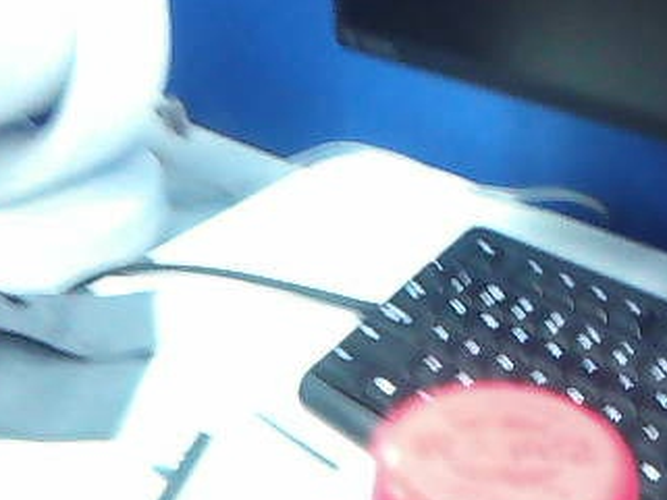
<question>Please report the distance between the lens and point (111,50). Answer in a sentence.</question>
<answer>That's 56.6cm.</answer>
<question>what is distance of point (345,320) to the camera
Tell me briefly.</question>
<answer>51.2cm.</answer>
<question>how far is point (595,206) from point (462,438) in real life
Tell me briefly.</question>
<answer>roughly 50.6cm</answer>
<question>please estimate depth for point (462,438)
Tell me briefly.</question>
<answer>Looks like 11.0cm.</answer>
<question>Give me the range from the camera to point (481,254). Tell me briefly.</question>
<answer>Estimated at 49.9cm.</answer>
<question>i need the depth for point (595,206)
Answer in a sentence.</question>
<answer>I'd estimate 59.0cm.</answer>
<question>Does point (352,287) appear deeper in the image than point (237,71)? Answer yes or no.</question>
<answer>no</answer>
